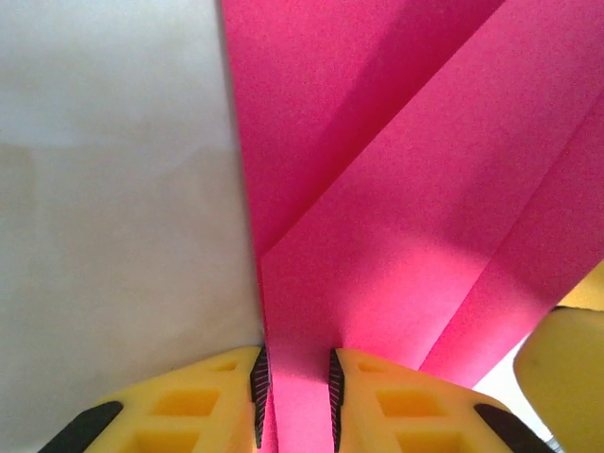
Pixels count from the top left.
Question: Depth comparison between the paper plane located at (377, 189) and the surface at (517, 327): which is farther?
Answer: the surface at (517, 327)

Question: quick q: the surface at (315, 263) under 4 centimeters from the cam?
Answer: no

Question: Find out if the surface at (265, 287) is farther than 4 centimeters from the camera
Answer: yes

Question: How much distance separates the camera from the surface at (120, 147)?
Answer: 5.9 centimeters

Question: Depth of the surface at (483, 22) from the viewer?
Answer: 6.6 centimeters

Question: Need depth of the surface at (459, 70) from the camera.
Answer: 6.8 centimeters

